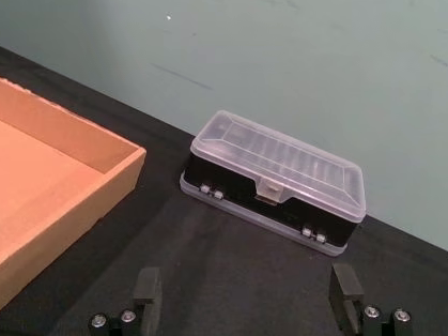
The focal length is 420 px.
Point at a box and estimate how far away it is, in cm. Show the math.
Pixel: (273, 180)
Edges: (192, 146), (362, 218)
Span in pixels = sqrt((362 - 192)**2 + (218 - 146)**2) = 185 px
Physical span ~ 15.1 cm
Distance = focal length * physical span / span in pixels = 420 * 15.1 / 185 = 34.3 cm
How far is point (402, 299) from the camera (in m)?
0.343
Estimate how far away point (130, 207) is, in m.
0.332
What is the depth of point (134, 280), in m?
0.271
